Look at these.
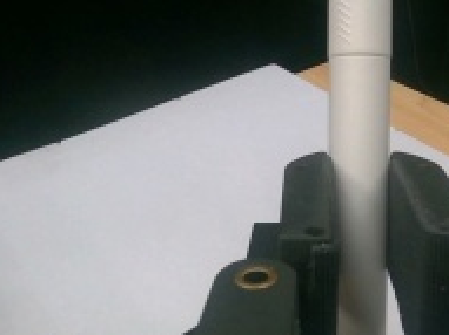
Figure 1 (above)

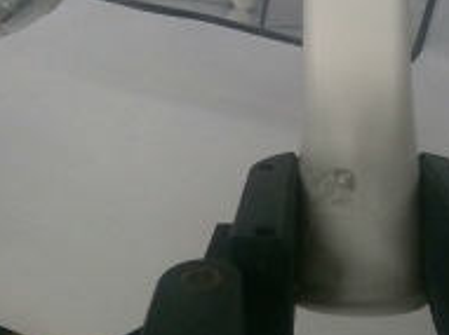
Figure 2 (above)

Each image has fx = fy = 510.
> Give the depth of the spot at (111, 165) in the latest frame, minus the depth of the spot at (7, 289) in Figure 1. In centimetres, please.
-8.9 cm
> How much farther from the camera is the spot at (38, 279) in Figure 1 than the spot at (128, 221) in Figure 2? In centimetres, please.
8.6 cm
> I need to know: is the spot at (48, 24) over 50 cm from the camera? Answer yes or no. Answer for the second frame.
no
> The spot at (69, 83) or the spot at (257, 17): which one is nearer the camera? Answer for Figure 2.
the spot at (257, 17)
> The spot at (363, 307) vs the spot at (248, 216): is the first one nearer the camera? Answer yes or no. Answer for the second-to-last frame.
yes
